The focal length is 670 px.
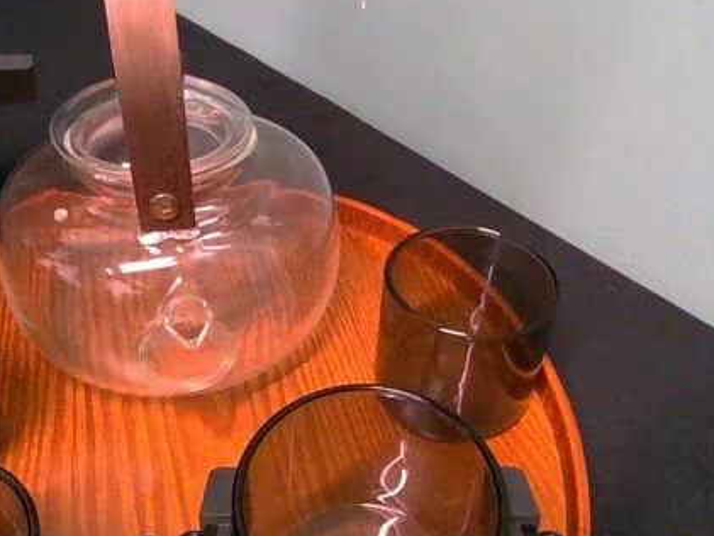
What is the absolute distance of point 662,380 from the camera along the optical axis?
11.81 inches

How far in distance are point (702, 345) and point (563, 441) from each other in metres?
0.114

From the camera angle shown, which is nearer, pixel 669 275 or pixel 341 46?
pixel 669 275

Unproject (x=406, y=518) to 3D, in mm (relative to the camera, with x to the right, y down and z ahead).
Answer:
(15, 75, 197)

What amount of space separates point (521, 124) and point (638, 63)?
0.081 m

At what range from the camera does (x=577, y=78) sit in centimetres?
35.9

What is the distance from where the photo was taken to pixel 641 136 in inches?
13.43

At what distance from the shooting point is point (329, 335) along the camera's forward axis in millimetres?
309

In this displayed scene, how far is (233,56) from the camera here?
0.596 m

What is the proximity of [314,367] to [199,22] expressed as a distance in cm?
48.6

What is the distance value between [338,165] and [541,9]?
15.7cm

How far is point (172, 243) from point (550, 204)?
0.817 ft

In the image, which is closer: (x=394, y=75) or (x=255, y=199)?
(x=255, y=199)

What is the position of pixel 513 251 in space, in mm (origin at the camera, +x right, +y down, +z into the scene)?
(63, -6, 271)

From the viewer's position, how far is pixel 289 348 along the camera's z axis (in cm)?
27.5

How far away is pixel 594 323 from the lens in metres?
0.330

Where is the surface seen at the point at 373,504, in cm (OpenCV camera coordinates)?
(0.5, 7.2, 20.0)

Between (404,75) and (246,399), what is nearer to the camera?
(246,399)

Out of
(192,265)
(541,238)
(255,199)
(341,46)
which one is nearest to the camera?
(192,265)

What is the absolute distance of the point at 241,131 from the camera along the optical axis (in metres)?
0.267

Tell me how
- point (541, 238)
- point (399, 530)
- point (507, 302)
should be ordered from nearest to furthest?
point (399, 530), point (507, 302), point (541, 238)

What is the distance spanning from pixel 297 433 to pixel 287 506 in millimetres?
23

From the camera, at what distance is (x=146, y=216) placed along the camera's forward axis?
21.7 cm
